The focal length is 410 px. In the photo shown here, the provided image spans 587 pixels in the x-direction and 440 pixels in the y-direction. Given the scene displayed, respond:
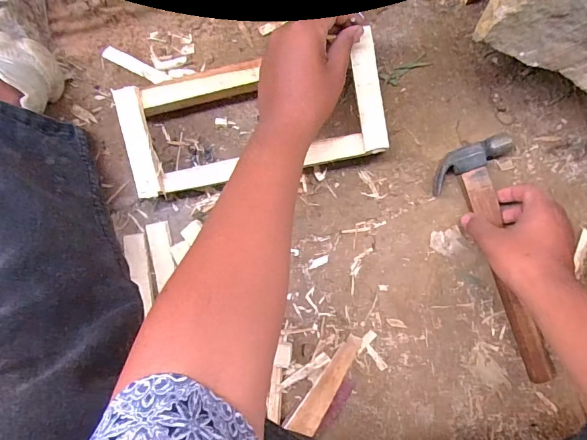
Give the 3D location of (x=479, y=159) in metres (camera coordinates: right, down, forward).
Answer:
(0.208, -0.068, 0.455)

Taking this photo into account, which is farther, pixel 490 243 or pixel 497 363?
pixel 497 363

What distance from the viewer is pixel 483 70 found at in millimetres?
472

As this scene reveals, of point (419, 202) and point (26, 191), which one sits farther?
point (419, 202)

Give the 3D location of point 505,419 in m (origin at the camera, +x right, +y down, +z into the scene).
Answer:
(0.256, 0.241, 0.492)

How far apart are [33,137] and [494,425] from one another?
627 millimetres

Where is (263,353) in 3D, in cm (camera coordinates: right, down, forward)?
(-1.9, 8.6, 26.3)

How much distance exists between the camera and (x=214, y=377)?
227mm

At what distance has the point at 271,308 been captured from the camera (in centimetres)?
28.0

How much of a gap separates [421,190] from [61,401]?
1.343 feet

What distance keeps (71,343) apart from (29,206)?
0.487ft

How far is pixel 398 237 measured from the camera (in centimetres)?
49.2

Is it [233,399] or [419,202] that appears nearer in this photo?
[233,399]

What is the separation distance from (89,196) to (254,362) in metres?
0.31

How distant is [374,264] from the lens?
49.5cm

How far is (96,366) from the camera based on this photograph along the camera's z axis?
26.1 centimetres

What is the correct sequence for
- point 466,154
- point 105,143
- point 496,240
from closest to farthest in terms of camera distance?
point 496,240, point 466,154, point 105,143

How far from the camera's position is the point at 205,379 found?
22.4cm

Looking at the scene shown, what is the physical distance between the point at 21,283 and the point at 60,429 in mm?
114

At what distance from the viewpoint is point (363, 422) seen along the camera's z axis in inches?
20.22

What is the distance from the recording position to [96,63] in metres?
0.53

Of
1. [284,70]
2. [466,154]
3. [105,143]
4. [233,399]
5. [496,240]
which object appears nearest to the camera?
[233,399]

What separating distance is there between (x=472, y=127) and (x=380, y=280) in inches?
8.28
